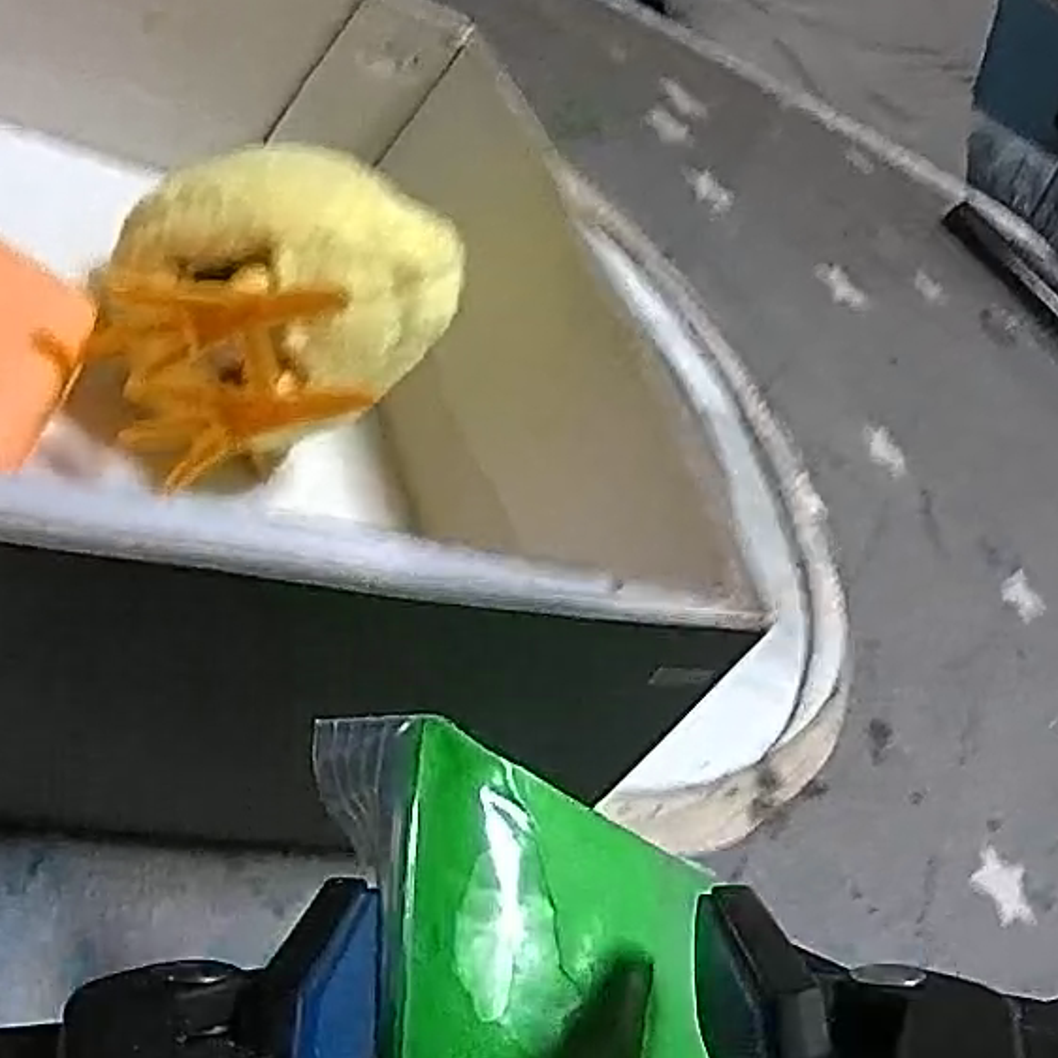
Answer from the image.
Camera-frame coordinates of the yellow plush chick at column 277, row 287 (x right, y down, z forward), in centimetres?
=> [-4.5, -5.0, 23.0]
